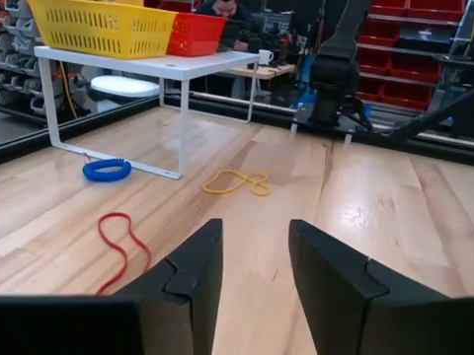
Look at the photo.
- Is moving up or moving down in the wrist cam view what aims the gripper at the small white stand at pixel (174, 68)?
- Up
- What direction, left or right, puts the gripper in line with the small white stand at pixel (174, 68)?
- Left
- How far forward must the end effector still travel before its fingertips come level with the small white stand at pixel (174, 68)?
- 27.8 cm
